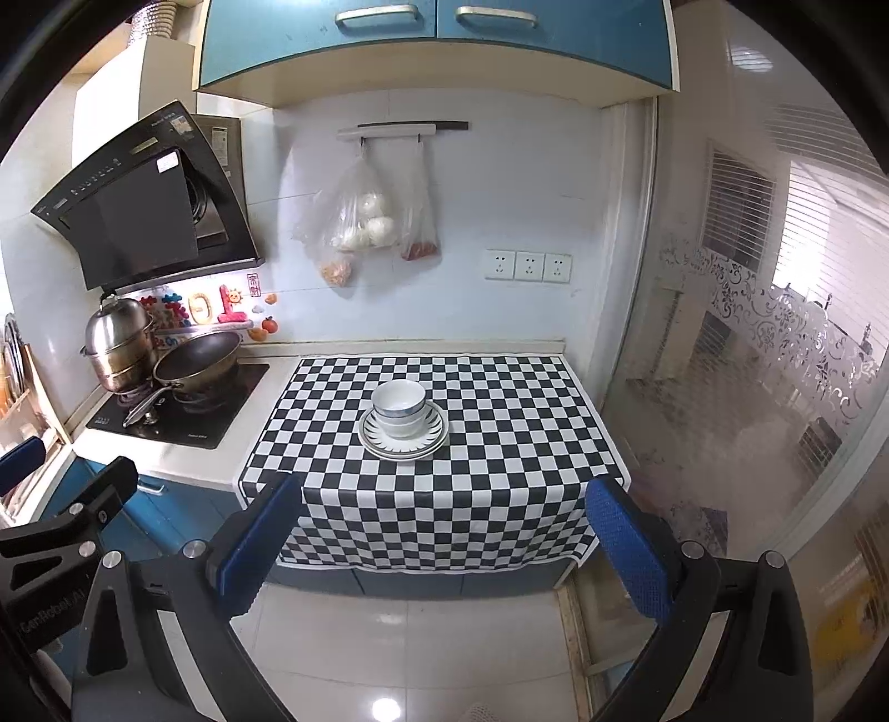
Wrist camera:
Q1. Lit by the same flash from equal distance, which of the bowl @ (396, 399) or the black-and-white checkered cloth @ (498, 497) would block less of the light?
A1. the bowl

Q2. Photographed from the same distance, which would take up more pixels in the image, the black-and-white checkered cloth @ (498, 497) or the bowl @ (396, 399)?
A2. the black-and-white checkered cloth

